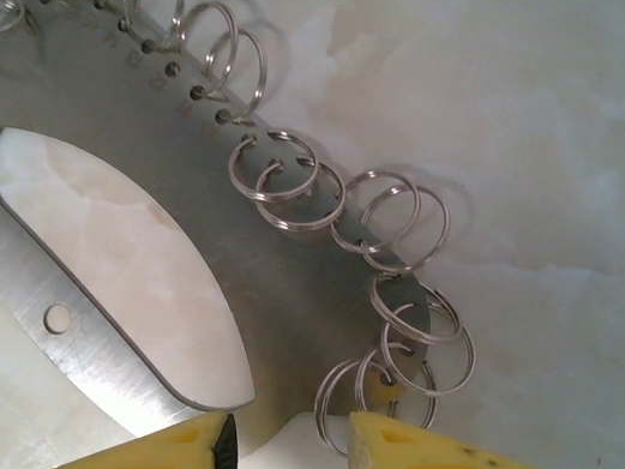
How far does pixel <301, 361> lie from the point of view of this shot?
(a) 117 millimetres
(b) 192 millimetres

a

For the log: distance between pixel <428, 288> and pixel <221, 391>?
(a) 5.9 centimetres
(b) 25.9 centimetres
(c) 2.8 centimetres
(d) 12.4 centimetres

a

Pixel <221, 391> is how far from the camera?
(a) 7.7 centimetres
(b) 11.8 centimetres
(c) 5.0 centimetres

b

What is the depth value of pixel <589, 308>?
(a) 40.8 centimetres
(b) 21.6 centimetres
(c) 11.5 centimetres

c

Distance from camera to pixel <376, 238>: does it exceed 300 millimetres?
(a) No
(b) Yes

a

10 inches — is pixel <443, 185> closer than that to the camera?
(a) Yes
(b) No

a

